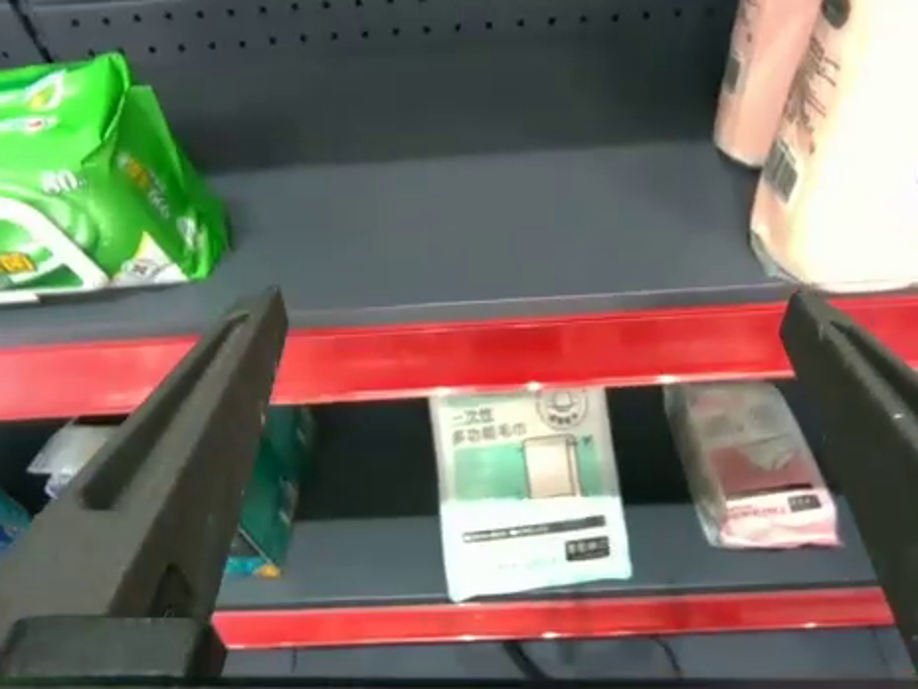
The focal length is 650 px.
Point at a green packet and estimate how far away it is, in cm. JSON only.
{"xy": [36, 195], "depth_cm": 26.7}
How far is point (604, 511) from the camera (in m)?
0.60
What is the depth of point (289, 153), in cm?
41.2
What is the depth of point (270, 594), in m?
0.59
